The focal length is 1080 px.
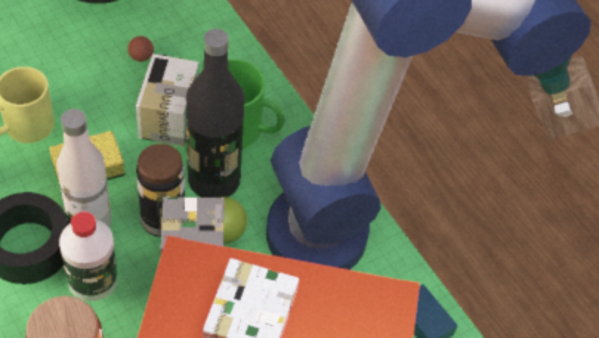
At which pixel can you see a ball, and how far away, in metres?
(141, 49), 1.641 metres

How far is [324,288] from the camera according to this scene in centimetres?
111.0

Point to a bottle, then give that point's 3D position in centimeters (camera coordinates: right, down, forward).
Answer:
(89,257), at (-26.1, 11.0, 134.7)

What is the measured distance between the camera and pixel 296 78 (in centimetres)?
279.4

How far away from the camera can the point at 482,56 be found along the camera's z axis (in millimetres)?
2885

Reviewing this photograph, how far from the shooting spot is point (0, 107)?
1.51 m

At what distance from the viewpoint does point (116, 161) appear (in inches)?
59.80

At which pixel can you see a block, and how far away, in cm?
[432, 321], 141.7 cm

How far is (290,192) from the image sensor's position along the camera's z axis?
4.528ft

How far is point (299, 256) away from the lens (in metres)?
1.45

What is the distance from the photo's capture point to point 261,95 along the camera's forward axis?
1522 millimetres
